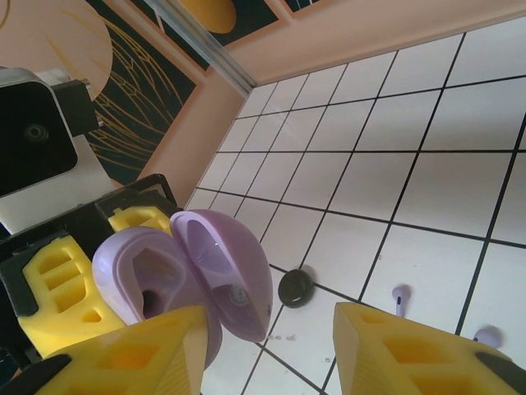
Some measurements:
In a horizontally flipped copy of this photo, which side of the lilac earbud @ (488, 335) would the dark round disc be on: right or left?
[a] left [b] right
b
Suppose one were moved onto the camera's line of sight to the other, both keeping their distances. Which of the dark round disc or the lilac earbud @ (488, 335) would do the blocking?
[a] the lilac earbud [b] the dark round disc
a
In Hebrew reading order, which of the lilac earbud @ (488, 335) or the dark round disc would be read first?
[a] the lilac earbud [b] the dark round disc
a
